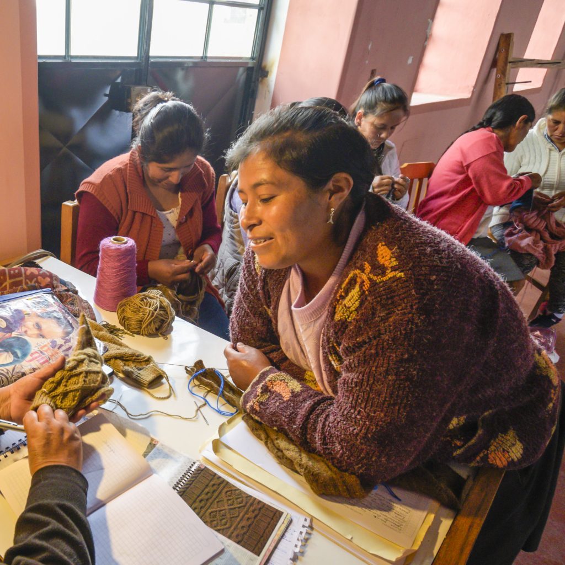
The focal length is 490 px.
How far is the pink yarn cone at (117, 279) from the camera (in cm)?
135.1
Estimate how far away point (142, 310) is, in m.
1.304
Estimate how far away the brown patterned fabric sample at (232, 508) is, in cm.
86.7
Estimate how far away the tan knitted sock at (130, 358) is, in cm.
116.0
